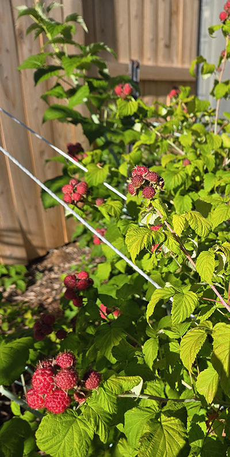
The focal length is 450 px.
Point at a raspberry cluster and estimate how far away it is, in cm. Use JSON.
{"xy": [60, 384], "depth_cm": 32.0}
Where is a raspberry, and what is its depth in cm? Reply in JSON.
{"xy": [43, 380], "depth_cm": 32.4}
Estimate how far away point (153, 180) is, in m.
0.358
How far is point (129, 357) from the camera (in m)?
0.382
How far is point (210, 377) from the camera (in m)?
0.340
